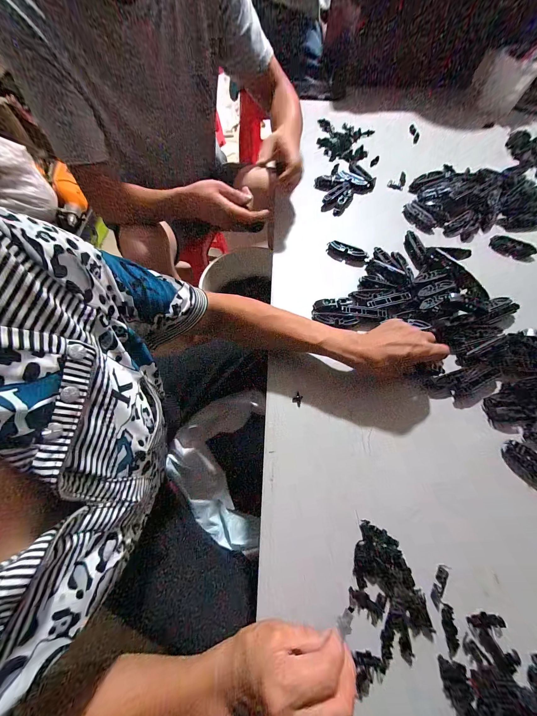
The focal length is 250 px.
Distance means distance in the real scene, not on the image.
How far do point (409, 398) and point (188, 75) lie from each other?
79.1 cm

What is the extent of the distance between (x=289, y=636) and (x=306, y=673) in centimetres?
3.6

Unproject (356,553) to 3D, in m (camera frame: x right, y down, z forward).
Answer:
(0.105, 0.233, 0.295)

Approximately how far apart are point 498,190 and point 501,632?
0.753 meters

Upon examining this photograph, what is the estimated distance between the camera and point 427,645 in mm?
261

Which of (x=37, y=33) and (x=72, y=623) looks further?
(x=37, y=33)

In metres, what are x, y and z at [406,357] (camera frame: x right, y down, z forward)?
(0.177, 0.000, 0.319)

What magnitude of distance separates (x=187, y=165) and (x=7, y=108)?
0.847 m

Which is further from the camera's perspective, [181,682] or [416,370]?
[416,370]

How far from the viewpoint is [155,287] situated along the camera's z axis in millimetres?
262

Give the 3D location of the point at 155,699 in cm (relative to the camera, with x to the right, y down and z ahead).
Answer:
(-10.6, 32.0, 23.2)

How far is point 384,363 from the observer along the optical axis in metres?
0.327

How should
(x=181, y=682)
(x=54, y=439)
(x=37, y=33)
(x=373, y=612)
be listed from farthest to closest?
(x=37, y=33) > (x=373, y=612) > (x=181, y=682) > (x=54, y=439)

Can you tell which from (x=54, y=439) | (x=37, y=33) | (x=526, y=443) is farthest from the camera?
(x=37, y=33)

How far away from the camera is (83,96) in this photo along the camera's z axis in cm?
46.4

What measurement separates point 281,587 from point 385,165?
2.831ft

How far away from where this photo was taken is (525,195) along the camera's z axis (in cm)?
54.2

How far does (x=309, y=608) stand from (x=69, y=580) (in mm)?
238

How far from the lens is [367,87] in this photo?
2.989 feet

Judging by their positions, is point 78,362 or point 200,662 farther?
point 200,662

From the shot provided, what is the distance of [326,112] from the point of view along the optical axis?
2.630 ft

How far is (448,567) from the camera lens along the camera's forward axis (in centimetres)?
28.5

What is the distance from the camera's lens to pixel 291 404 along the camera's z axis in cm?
36.9
